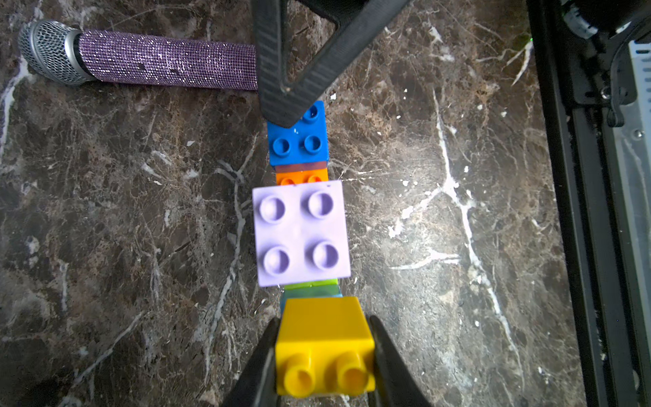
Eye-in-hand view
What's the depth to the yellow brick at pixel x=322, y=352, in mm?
about 70 millimeters
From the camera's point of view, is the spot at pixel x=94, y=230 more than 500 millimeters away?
no
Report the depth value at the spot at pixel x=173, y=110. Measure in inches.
about 9.5 inches
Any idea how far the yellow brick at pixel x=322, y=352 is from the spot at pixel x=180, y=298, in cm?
about 21.1 centimeters
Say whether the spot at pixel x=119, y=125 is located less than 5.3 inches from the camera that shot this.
no
